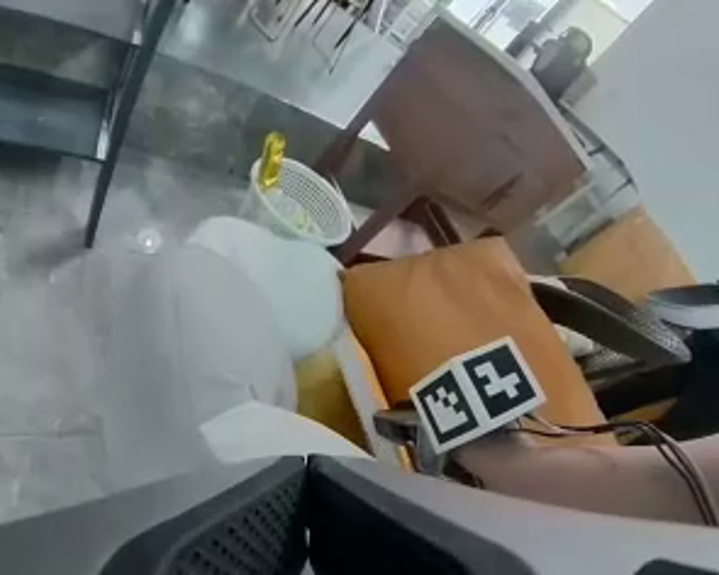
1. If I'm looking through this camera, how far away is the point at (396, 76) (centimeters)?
102.8 cm
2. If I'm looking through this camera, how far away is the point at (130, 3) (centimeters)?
52.6 cm
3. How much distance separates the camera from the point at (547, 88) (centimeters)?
227.7 cm
